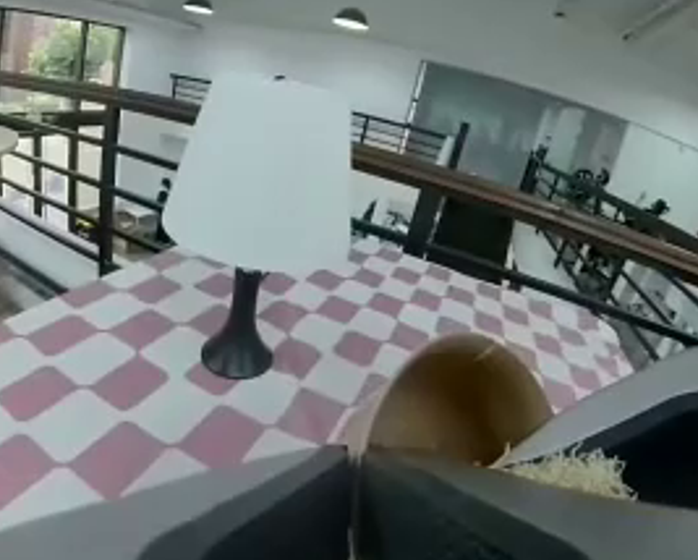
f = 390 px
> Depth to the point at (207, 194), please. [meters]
~0.347 meters
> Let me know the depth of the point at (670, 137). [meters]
~5.070 meters
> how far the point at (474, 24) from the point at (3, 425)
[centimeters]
~651.9 centimeters
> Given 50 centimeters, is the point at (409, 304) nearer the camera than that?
no
